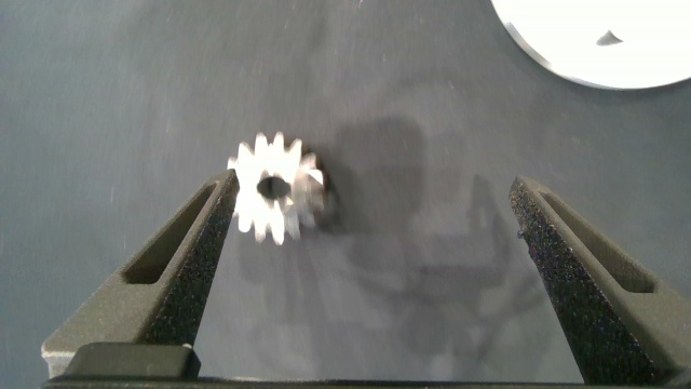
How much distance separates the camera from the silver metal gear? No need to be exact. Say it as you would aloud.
Six inches
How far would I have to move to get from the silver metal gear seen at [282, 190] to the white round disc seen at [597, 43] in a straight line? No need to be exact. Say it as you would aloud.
Six inches
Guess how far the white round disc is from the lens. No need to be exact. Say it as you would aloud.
Six inches
